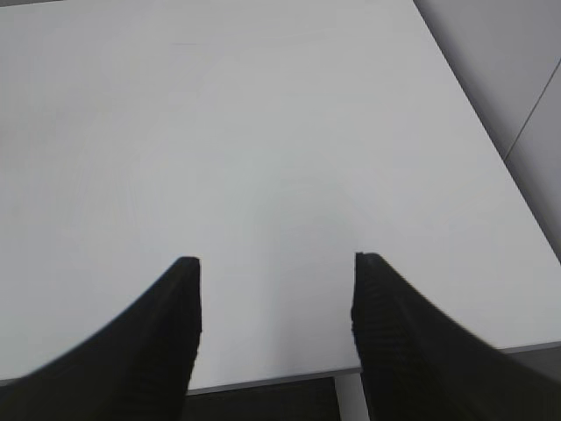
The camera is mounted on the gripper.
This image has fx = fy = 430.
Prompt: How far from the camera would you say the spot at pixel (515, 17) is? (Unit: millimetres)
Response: 450 millimetres

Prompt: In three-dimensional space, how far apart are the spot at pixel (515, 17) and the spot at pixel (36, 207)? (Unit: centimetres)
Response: 52.0 centimetres

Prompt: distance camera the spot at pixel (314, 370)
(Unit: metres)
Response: 0.329 metres

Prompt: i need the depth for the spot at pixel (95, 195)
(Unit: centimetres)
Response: 42.8 centimetres

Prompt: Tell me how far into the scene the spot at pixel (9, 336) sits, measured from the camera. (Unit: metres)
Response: 0.350 metres

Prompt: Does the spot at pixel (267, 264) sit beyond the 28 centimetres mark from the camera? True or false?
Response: True

